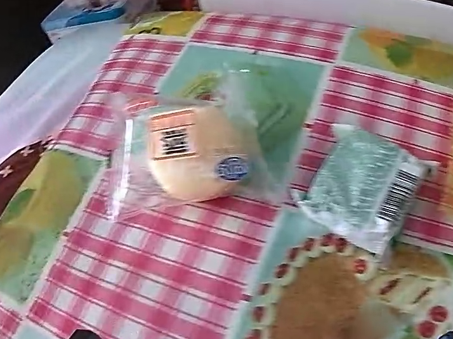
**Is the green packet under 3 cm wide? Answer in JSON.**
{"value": false}

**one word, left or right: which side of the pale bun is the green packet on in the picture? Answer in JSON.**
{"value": "right"}

